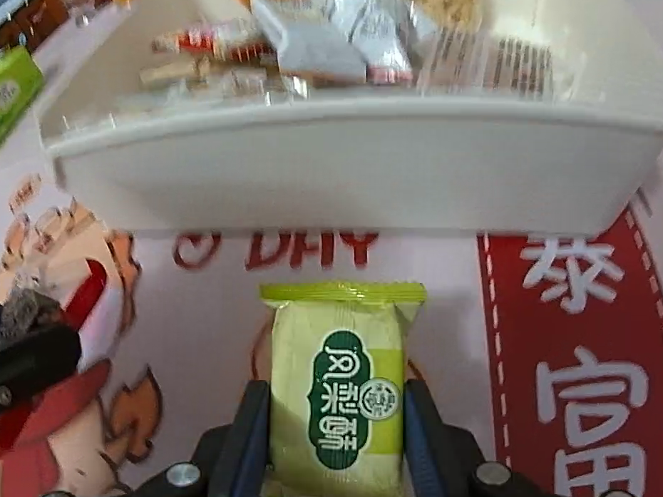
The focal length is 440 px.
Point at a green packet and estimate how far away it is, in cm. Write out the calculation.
Pixel: (336, 335)
Edge pixels: (272, 400), (403, 402)
Apparent size = sqrt((403 - 272)^2 + (402 - 400)^2) = 131 px
Physical size: about 3.3 cm
Distance from the camera = focal length * physical size / apparent size = 440 * 3.3 / 131 = 11.1 cm
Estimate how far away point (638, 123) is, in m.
0.12
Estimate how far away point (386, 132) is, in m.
0.15
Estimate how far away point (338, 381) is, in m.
0.11
